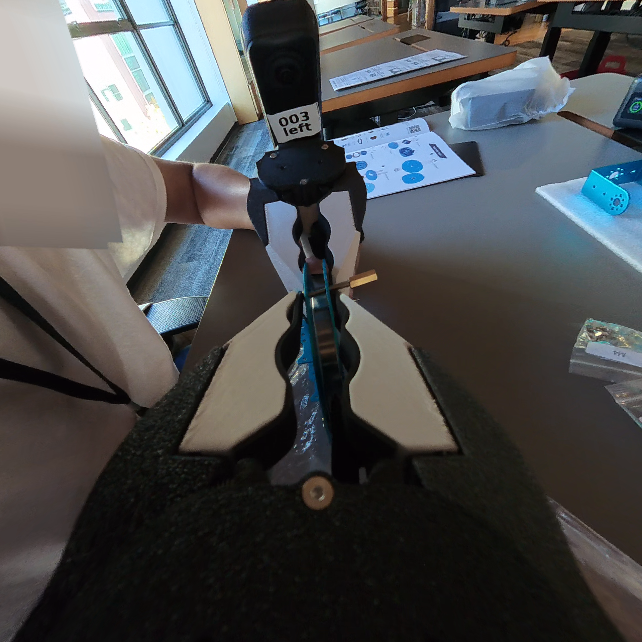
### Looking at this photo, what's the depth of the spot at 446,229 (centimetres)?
approx. 33.8cm

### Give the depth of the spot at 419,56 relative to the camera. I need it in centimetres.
approx. 106.0cm

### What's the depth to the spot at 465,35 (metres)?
approx. 2.712m

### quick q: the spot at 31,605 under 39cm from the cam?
yep

